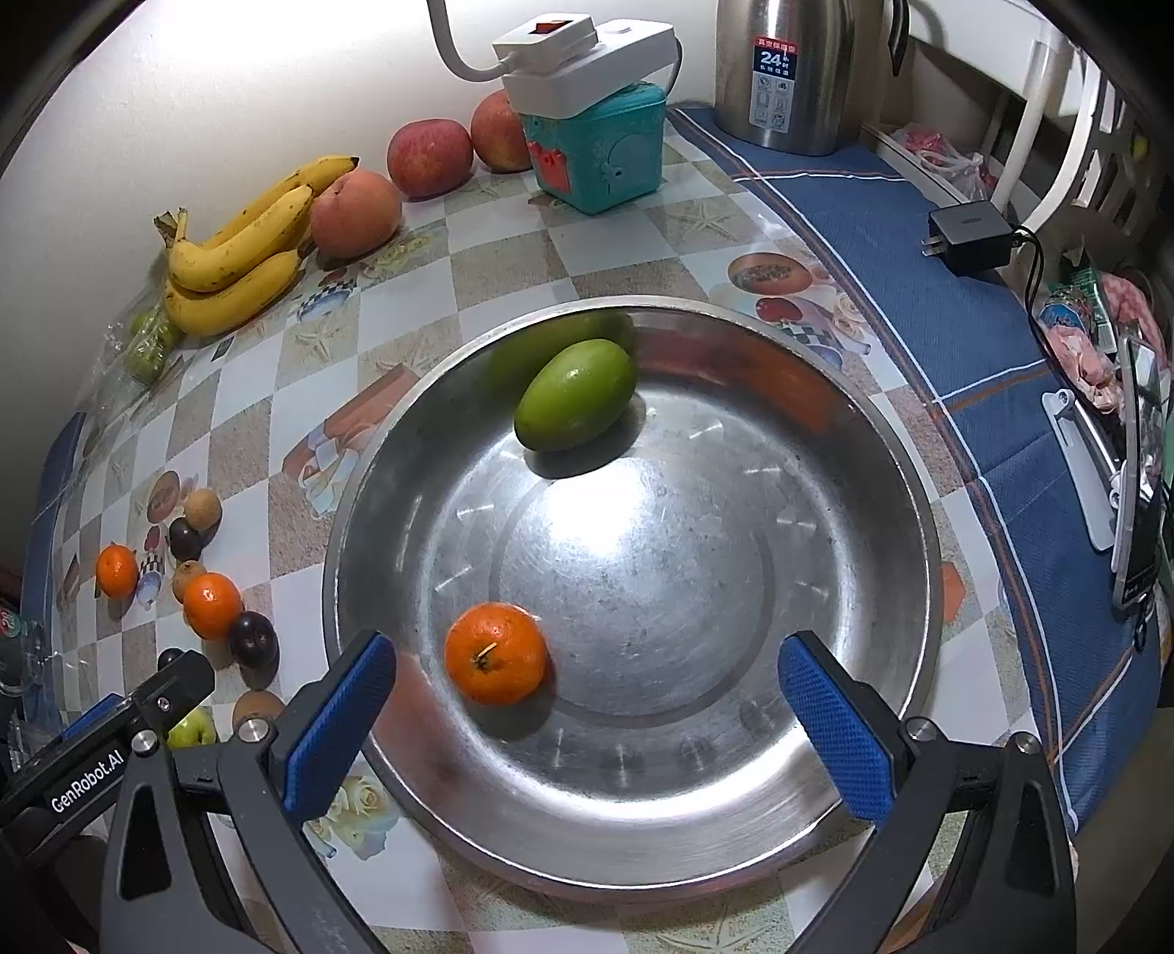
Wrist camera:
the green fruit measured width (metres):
0.04
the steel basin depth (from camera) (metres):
0.14
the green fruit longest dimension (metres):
0.06
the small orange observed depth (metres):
0.14
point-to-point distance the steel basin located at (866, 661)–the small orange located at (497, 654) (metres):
0.14
